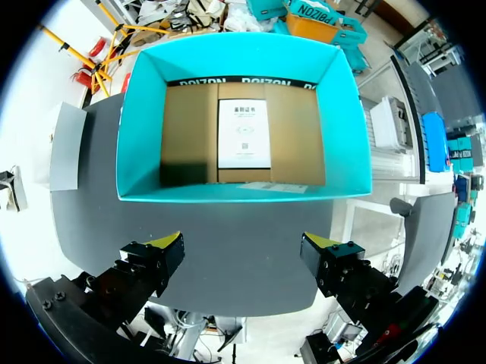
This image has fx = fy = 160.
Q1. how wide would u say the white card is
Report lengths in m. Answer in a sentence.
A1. I'd put it at 0.113 metres.

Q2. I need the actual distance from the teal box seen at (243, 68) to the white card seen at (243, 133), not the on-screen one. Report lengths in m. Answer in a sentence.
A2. I get 0.149 metres.

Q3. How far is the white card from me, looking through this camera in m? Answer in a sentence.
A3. The depth is 0.345 metres.

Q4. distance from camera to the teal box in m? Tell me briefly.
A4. About 0.286 metres from the camera.

